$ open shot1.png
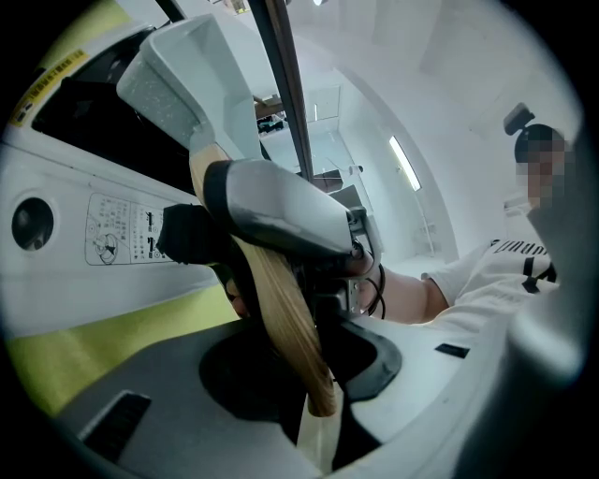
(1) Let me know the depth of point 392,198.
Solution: 3.18 m
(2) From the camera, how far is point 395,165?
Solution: 2.76 m
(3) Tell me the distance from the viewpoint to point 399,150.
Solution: 2.25 m
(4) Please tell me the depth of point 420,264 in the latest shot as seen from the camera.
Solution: 2.29 m
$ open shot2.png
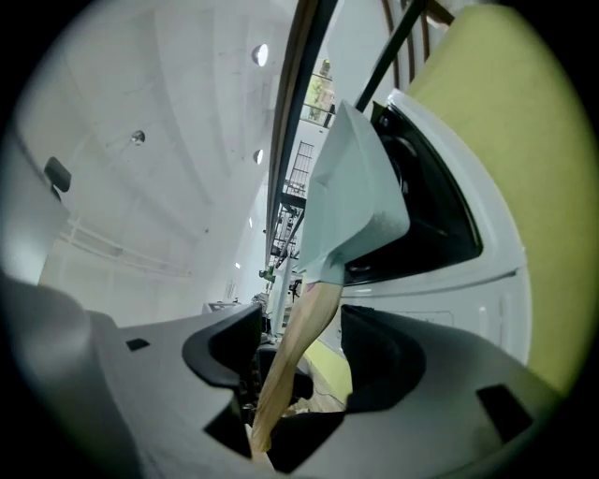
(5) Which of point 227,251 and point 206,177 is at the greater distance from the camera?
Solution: Point 227,251
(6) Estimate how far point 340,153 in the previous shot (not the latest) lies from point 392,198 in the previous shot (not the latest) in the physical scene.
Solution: 1.83 m
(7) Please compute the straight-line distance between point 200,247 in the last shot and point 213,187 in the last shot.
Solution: 2.36 m
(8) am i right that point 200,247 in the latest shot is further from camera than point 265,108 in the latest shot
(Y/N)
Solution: N
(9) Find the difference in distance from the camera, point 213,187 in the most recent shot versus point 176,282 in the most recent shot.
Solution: 1.33 m
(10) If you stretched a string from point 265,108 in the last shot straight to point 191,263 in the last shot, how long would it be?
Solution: 8.16 m
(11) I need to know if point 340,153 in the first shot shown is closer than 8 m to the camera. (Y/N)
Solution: Y
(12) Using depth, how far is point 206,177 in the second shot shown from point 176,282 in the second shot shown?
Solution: 3.64 m
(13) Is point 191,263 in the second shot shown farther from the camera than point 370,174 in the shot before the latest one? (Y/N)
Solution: Y
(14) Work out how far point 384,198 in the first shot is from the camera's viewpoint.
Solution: 3.25 m
